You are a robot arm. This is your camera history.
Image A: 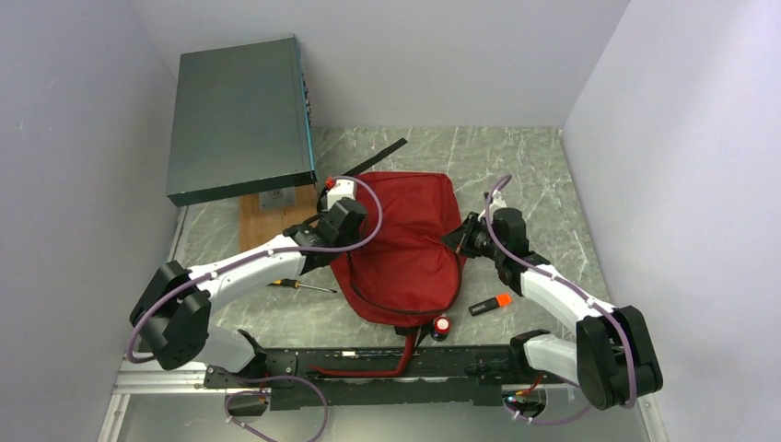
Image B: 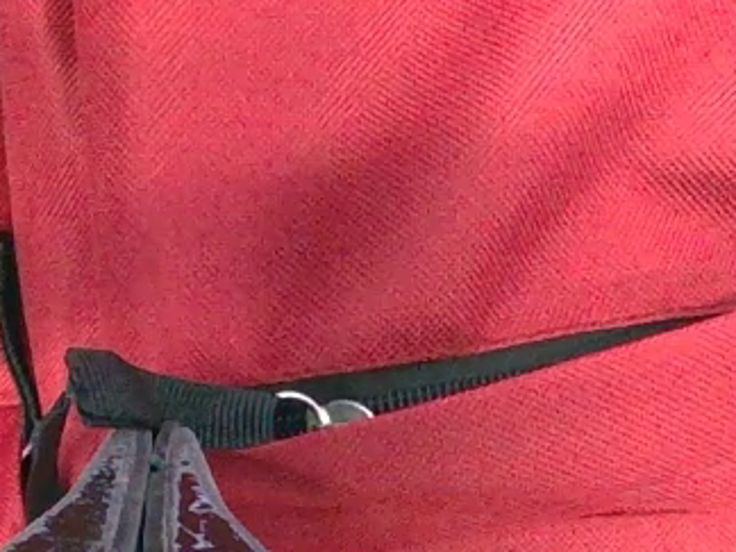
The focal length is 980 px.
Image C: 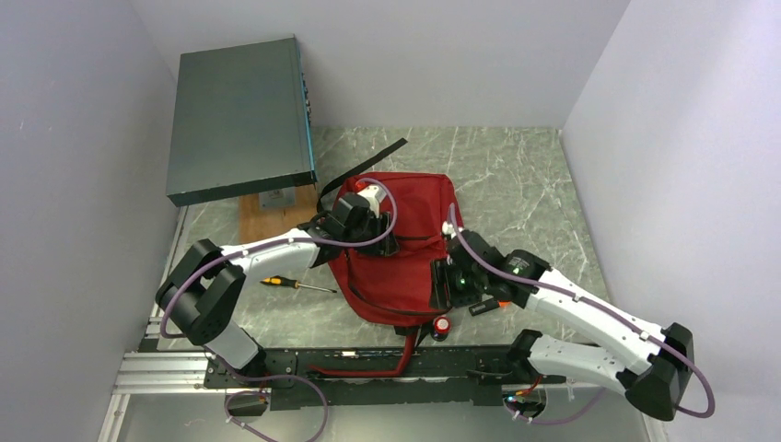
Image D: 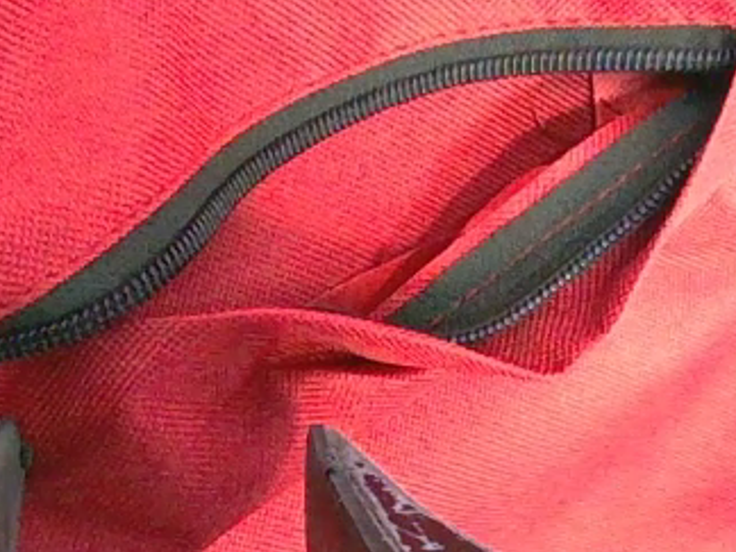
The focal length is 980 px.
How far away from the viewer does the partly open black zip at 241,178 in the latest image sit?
15.1 cm.
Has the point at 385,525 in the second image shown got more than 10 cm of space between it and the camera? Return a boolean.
True
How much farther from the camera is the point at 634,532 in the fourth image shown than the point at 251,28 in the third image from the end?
6.7 cm.
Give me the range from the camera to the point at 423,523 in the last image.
10.3 cm.
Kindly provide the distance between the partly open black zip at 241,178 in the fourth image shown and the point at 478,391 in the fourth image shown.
7.0 cm.
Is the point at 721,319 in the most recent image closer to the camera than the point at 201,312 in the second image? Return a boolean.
False
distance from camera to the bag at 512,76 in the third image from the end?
18.6 cm.
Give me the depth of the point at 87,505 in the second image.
10.2 cm.
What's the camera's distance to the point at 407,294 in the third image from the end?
19.4 cm.
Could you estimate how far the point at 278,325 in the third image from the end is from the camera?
18.9 cm.
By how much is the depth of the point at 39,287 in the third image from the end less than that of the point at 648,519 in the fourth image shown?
5.1 cm.
